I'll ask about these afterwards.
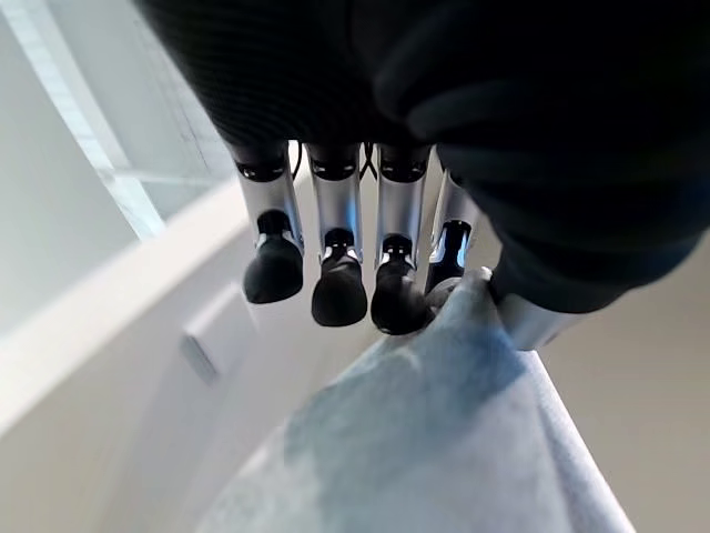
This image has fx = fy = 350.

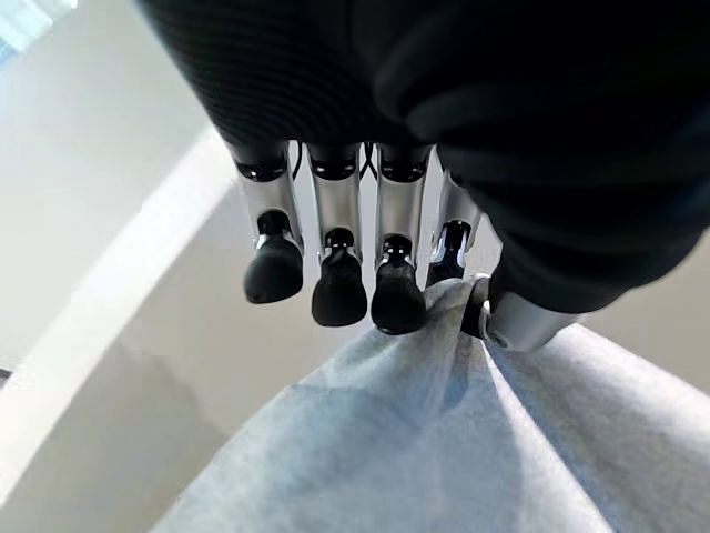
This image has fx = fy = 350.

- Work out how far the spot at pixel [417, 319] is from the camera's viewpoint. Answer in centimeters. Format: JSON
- {"result_cm": 11.7}
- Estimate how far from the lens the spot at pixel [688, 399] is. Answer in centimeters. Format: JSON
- {"result_cm": 12.0}
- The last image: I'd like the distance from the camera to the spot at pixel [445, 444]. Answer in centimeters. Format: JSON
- {"result_cm": 11.9}
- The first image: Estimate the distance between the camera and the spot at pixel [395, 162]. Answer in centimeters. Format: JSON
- {"result_cm": 12.5}
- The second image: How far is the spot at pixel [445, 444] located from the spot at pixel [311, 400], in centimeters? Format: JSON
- {"result_cm": 5.1}
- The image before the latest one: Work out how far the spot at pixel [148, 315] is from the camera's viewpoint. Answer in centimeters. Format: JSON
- {"result_cm": 29.8}
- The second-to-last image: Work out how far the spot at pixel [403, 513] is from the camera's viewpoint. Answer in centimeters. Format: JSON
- {"result_cm": 7.9}
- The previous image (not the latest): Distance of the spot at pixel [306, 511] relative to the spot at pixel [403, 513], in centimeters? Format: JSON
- {"result_cm": 2.3}
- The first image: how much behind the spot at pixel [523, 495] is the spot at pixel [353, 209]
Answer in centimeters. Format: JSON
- {"result_cm": 6.5}
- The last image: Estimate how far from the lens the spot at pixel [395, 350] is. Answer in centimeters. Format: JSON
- {"result_cm": 13.2}
